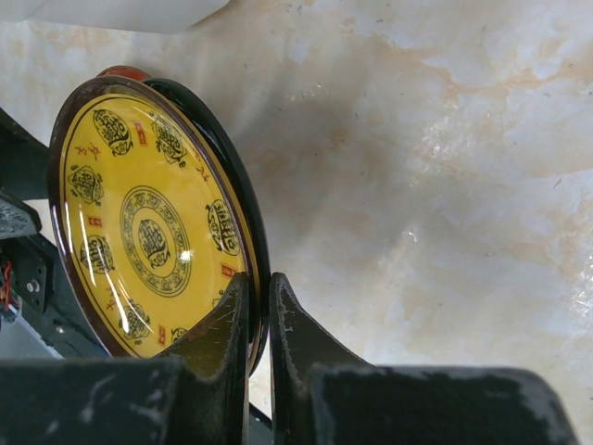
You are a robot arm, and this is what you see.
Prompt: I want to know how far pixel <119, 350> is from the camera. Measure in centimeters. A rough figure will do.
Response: The camera is separated from pixel <119, 350> by 22 centimeters.

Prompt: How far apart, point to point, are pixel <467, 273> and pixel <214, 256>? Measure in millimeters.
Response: Going straight from pixel <467, 273> to pixel <214, 256> covers 129 millimeters.

